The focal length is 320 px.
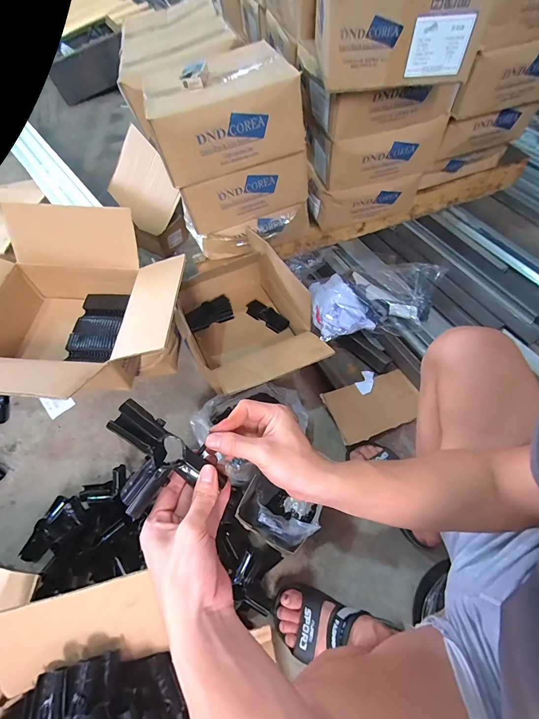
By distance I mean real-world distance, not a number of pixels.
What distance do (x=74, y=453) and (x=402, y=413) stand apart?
84.4 centimetres

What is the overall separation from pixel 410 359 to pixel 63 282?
3.134ft

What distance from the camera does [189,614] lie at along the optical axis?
9.80 inches

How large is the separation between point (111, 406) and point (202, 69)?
813mm

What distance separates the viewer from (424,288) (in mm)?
862

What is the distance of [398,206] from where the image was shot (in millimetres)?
1004

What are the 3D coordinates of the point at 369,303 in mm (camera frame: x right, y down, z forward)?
(272, -154, 877)

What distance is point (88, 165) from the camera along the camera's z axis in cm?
145.9

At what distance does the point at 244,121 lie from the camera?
0.637 metres

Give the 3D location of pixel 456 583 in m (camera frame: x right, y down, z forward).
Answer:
(0.270, 0.322, 0.464)

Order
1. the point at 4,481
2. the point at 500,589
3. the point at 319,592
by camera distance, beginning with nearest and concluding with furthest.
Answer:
the point at 500,589 → the point at 319,592 → the point at 4,481

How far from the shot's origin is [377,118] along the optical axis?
0.741 meters

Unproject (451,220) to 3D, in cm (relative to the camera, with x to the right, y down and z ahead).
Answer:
(63.1, -48.3, 111.6)

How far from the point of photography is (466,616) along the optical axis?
422 mm

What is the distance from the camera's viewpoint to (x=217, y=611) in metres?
0.265

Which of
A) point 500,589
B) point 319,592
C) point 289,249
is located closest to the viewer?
point 500,589

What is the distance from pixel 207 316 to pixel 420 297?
59.5 cm

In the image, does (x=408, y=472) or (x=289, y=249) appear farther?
(x=289, y=249)

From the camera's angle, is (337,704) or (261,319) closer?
(337,704)

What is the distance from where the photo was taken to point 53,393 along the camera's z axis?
542 mm

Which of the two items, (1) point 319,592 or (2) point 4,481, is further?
(2) point 4,481

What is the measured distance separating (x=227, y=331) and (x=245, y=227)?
29.4 cm

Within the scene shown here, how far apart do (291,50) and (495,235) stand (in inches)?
32.92
